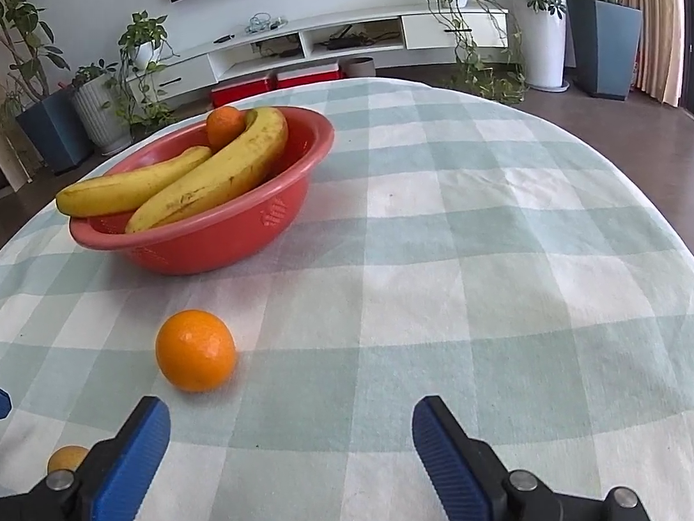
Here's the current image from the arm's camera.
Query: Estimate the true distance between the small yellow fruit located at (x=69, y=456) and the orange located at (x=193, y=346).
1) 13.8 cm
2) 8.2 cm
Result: 2
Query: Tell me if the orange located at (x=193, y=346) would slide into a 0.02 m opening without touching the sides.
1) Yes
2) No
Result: 2
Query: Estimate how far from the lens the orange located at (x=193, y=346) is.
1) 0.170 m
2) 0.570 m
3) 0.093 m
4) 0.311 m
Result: 1
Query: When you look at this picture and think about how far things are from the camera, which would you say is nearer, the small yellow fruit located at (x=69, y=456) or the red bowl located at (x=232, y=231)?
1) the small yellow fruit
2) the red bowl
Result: 1
